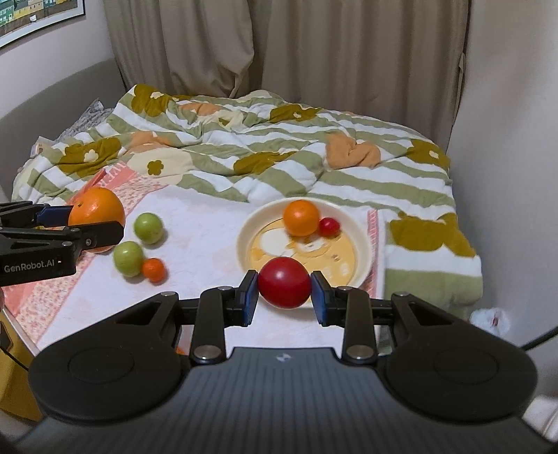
Question: What distance separates the point at (325, 131) from the camera?
Answer: Roughly 106.1 centimeters from the viewpoint.

Question: In this image, is the point at (175, 110) over 200 centimeters away from the camera?
Answer: Nope.

Question: Please compute the straight-line distance between the point at (86, 61) and the point at (175, 110).
Answer: My estimate is 90.9 centimeters.

Question: Judge whether the point at (374, 197) lies more than 200 centimeters away from the camera.
Answer: Nope.

Question: Okay, the point at (372, 143) versus the point at (87, 104): which one's closer to the camera?
Answer: The nearer one is the point at (372, 143).

Question: From where this photo was taken, how far away is the point at (118, 271)?
Answer: Close to 36.9 centimeters.

Question: What's the range from the camera to the point at (86, 61)?
Answer: Roughly 109.8 centimeters from the viewpoint.

